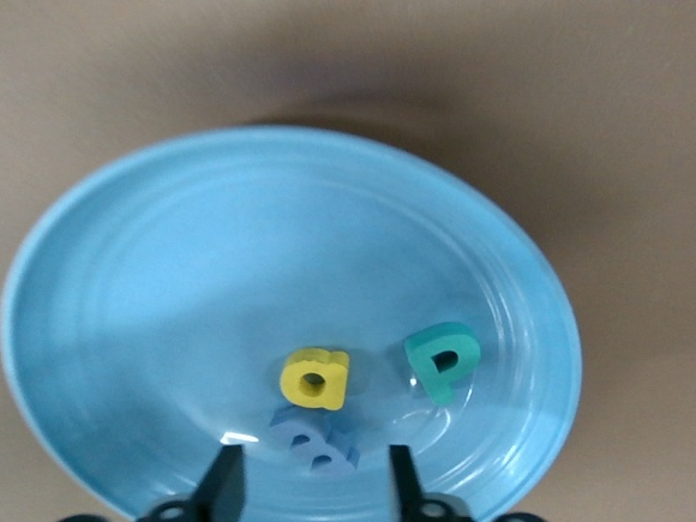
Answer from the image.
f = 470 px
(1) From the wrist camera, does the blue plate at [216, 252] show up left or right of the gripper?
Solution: Left
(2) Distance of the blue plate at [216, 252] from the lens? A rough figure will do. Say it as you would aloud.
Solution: Sixteen centimetres
